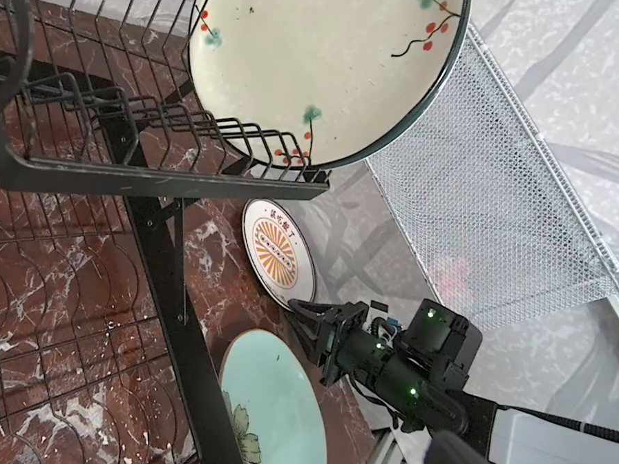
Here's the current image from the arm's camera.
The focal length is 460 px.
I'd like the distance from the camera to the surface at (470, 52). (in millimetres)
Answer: 684 millimetres.
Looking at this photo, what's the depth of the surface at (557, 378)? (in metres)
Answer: 0.75 metres.
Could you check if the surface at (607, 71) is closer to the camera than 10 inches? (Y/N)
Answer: N.
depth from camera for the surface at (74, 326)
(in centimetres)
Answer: 40 centimetres.
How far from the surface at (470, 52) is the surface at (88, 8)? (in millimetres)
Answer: 531 millimetres.
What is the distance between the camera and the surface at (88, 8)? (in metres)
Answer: 0.59 metres.
